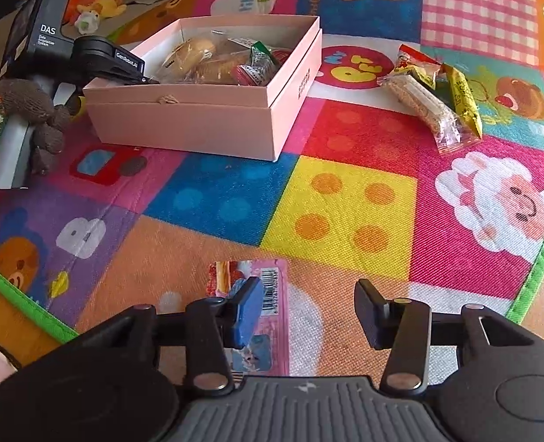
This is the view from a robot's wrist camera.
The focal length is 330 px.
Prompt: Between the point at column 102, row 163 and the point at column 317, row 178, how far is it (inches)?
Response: 8.2in.

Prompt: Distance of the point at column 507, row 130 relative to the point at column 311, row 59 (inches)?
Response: 9.1in.

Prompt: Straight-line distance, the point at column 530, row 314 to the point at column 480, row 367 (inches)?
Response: 6.5in.

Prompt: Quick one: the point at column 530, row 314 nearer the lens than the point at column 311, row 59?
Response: Yes.

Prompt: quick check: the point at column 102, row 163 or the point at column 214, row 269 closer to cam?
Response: The point at column 214, row 269.

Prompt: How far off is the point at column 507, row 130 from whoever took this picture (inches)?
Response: 11.0in.

